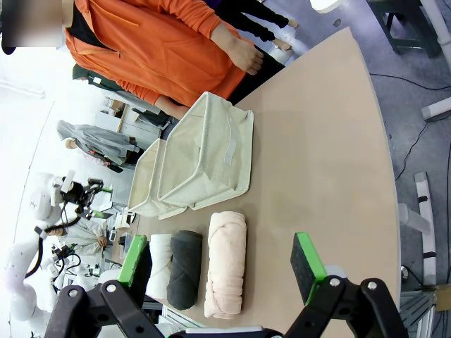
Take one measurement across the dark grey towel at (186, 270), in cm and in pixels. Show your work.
Real size ≈ 7.8 cm
Endpoints: (170, 269), (200, 271)
Size in pixels = √((200 - 170)² + (271 - 269)²) = 30 px
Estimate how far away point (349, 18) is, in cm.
142.5
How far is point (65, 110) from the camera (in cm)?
505.7
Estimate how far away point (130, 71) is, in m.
0.744
